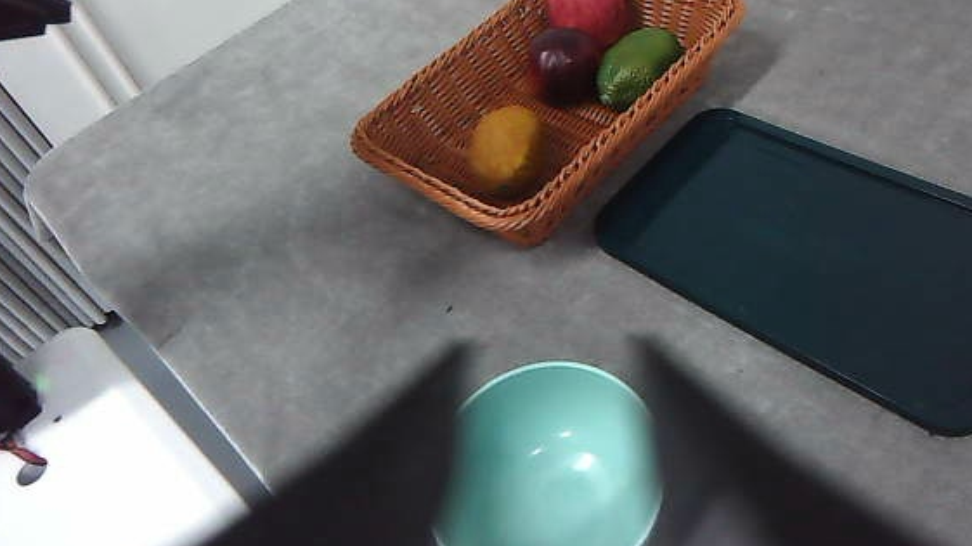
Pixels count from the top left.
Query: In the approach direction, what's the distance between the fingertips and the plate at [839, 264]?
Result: About 0.338m
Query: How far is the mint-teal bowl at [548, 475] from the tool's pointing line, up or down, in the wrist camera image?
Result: 0.238m down
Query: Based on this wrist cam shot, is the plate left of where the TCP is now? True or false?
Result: False
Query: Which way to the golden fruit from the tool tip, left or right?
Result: Left
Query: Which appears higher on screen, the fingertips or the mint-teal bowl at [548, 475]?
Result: The fingertips
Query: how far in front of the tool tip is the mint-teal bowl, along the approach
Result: About 0.237m
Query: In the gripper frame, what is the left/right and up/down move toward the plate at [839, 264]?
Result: 0.184m to the right, then 0.161m down
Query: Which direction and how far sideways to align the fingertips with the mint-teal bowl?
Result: 0.001m to the left
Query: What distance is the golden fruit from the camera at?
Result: About 0.552m
